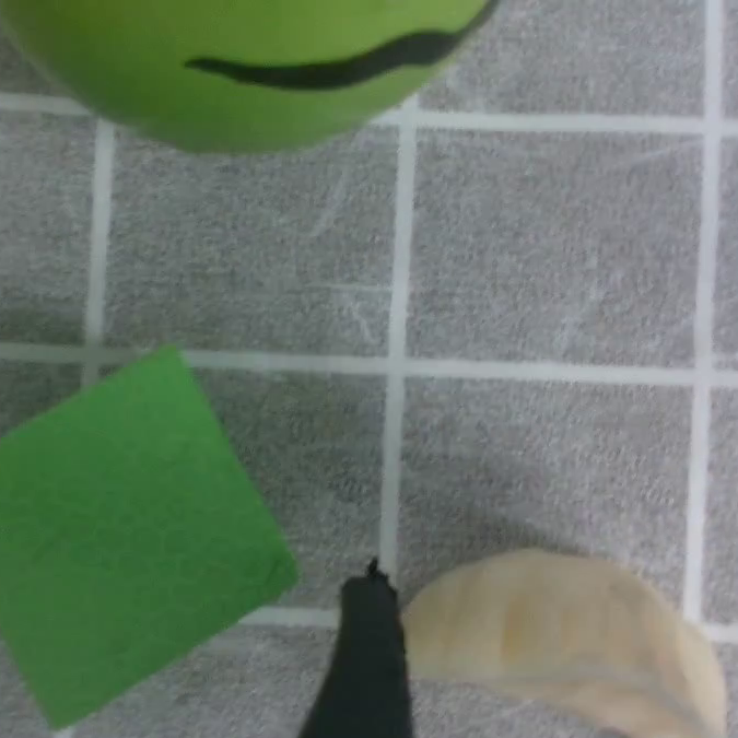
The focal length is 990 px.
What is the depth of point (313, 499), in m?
0.156
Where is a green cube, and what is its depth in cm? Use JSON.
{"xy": [106, 520], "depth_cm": 11.9}
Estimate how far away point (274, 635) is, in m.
0.155
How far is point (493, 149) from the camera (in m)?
0.161
